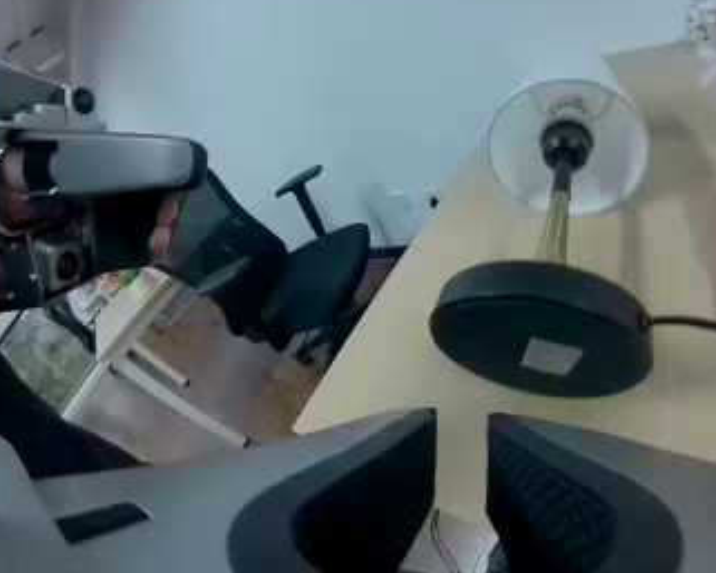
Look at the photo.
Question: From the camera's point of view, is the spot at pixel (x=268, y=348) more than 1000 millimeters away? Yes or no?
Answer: yes

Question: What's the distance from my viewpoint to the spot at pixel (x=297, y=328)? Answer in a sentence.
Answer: The distance between the lens and the spot at pixel (x=297, y=328) is 1189 millimeters.

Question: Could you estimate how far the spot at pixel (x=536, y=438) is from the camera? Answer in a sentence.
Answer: The depth at the spot at pixel (x=536, y=438) is 81 millimeters.

